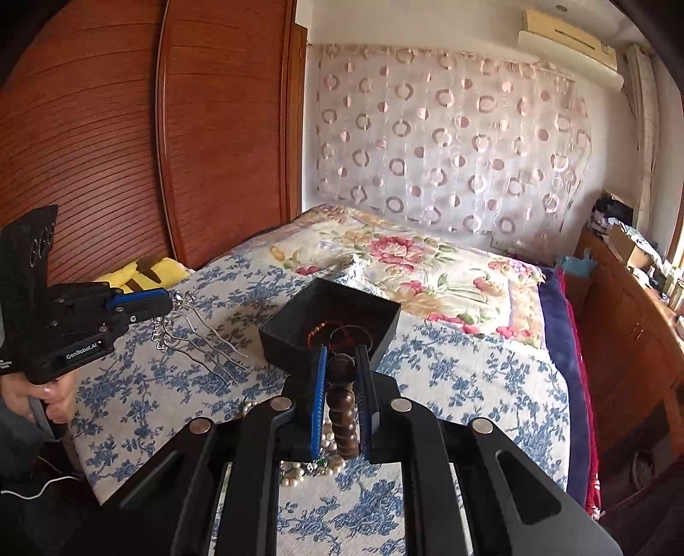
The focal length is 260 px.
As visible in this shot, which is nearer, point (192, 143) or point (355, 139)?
point (192, 143)

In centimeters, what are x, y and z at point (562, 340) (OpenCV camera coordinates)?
(82.8, 19.3, 70.9)

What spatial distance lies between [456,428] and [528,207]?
2117 millimetres

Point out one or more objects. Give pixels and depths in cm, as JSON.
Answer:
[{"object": "silver hair comb", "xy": [189, 339], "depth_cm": 33.1}]

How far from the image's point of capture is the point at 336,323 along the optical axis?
1.186 feet

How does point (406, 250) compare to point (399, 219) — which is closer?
point (406, 250)

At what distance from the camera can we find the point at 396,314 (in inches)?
11.91

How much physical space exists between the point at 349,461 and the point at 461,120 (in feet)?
6.821

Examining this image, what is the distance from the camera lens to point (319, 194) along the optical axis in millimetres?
2348

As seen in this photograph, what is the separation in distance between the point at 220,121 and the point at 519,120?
1.882 m

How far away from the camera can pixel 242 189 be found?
1109mm

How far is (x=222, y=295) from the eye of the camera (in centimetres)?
42.2

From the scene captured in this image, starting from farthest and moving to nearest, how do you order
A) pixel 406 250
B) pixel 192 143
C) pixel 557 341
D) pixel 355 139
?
pixel 355 139 → pixel 406 250 → pixel 192 143 → pixel 557 341

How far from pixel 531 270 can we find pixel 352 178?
1606 mm

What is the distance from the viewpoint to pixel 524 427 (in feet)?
0.734

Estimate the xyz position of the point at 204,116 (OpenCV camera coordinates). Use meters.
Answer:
(-0.530, -0.664, 0.758)

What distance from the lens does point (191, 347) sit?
0.320 meters

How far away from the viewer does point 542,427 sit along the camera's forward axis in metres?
0.218
